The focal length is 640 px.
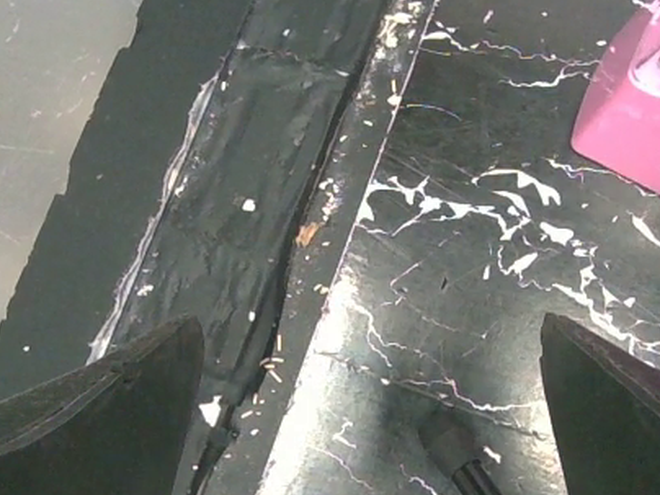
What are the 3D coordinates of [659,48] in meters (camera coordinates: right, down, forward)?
(0.111, -0.067, 0.208)

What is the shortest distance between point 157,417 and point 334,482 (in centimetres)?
17.4

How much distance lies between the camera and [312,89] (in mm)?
316

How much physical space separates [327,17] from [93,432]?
270 millimetres

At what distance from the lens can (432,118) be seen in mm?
298

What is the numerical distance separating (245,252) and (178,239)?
1.33 inches

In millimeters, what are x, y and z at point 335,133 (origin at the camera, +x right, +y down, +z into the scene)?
(3, -56, 313)

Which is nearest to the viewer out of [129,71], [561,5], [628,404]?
[628,404]

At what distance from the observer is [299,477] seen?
28.0cm

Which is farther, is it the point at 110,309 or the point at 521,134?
the point at 110,309

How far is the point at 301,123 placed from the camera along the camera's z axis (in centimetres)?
31.5

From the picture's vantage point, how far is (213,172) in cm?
31.8

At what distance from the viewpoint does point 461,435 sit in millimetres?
256

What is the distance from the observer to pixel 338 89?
0.31m

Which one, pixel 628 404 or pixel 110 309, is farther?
pixel 110 309

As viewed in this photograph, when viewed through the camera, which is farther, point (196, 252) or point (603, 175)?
point (196, 252)

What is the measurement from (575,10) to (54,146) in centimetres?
26.4

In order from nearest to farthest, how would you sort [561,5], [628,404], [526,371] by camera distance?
1. [628,404]
2. [526,371]
3. [561,5]

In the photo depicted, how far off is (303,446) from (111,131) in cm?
18.0

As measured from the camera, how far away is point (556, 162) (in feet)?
0.93

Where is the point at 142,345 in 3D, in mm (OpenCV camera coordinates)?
(-35, 19, 124)

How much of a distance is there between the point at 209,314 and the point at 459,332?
0.382 feet

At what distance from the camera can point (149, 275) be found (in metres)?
0.31
